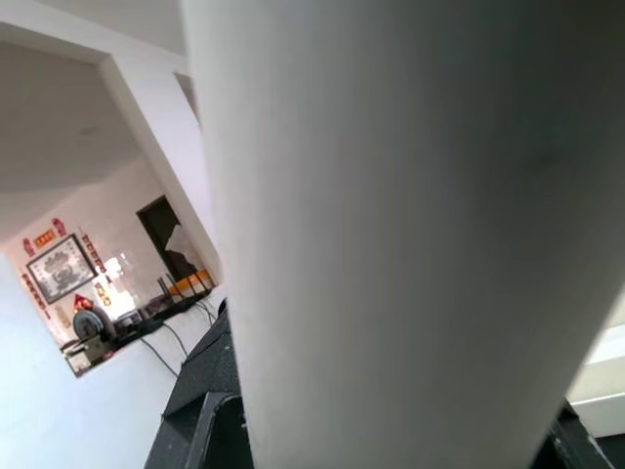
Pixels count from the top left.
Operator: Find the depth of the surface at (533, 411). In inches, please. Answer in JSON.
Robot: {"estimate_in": 2.5}
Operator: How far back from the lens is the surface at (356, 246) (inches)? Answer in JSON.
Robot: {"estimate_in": 2.0}
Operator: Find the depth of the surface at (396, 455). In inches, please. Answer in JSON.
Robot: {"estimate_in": 2.5}
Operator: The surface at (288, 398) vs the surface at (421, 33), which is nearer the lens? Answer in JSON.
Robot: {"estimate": "surface at (421, 33)"}
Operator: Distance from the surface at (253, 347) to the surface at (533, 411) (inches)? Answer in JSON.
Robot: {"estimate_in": 1.8}
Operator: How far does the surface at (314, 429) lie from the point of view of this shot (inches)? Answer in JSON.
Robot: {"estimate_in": 2.5}
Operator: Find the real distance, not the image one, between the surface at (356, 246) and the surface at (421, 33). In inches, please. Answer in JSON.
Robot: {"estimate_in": 1.0}
